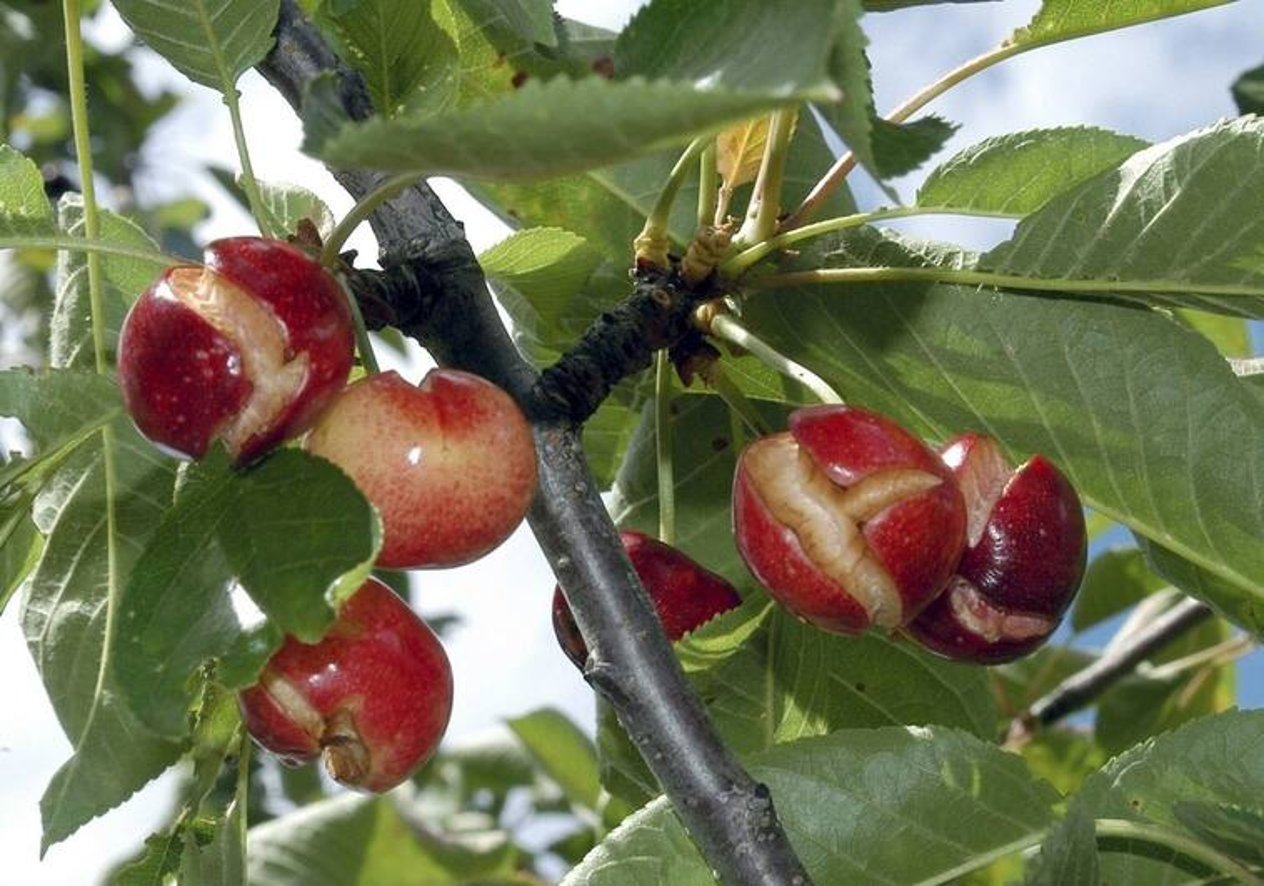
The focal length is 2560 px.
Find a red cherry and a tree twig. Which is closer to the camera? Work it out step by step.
Red cherry: pixel (235, 349), depth ≈ 25.5 cm
Tree twig: pixel (1108, 668), depth ≈ 50.3 cm
Comparison: 25.5 < 50.3
Closer: red cherry
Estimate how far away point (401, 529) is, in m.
0.26
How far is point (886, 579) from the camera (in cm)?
27.6
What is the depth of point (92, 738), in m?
0.31
